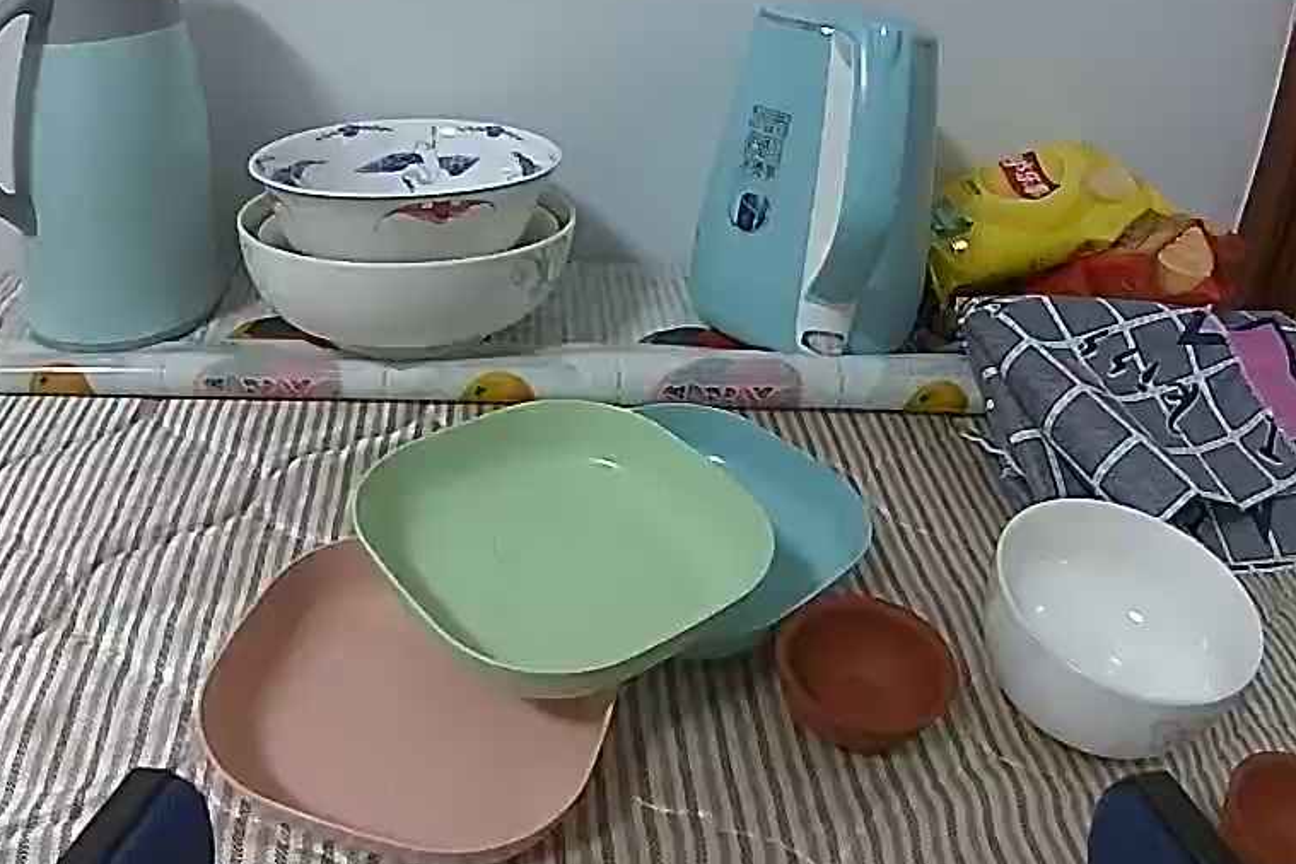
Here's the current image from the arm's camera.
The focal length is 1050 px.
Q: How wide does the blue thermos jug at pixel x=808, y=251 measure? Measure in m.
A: The breadth of the blue thermos jug at pixel x=808, y=251 is about 0.132 metres.
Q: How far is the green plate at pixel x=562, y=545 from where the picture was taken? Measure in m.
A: Relative to the camera, the green plate at pixel x=562, y=545 sits at a depth of 0.417 metres.
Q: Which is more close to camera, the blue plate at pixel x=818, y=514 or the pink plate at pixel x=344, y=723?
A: Of the blue plate at pixel x=818, y=514 and the pink plate at pixel x=344, y=723, the lower depth value goes to the pink plate.
